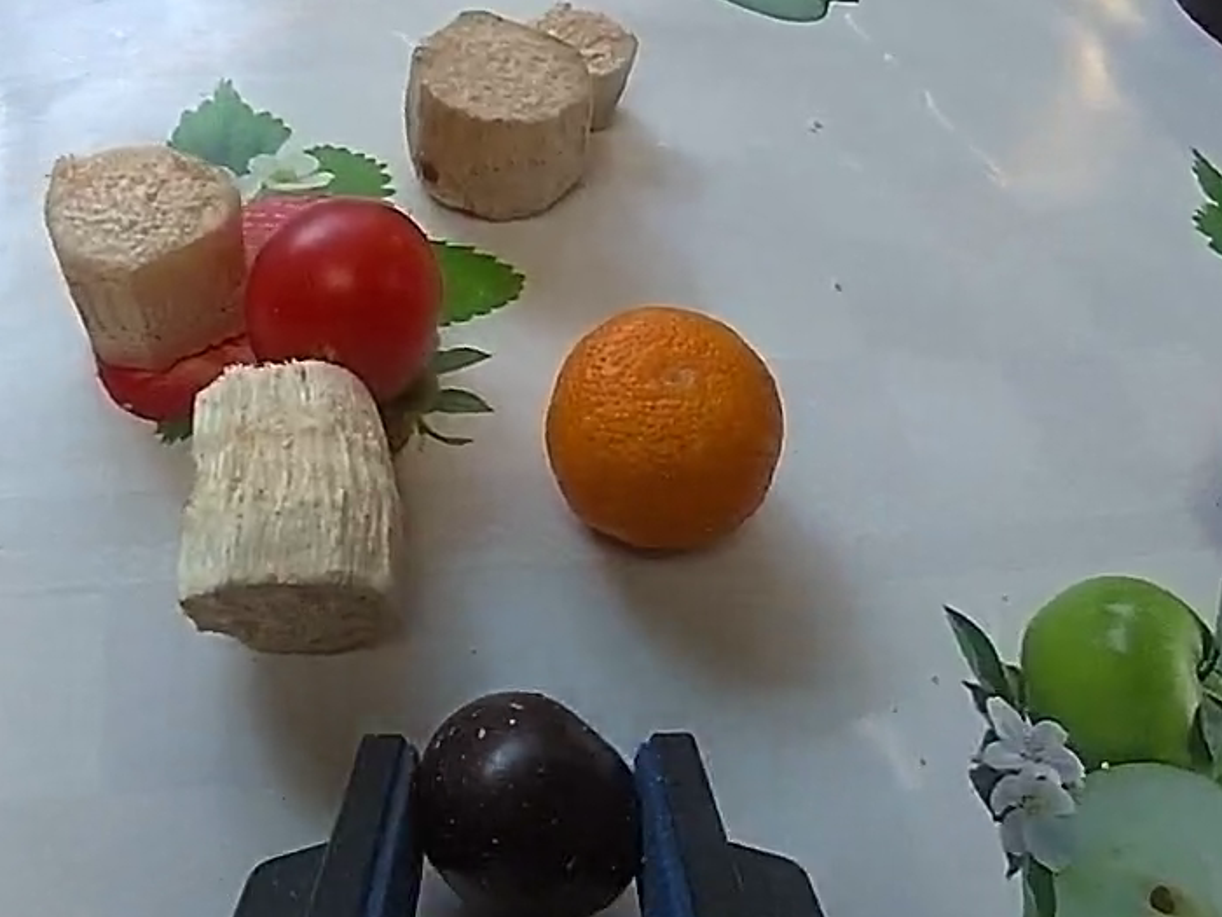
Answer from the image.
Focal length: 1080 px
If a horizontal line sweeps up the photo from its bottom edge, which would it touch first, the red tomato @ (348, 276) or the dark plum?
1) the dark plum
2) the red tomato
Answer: 1) the dark plum
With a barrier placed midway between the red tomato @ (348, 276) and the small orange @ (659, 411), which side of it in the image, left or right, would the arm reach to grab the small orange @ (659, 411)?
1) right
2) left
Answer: 1) right
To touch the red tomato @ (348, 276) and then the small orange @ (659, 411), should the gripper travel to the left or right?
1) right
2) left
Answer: 1) right
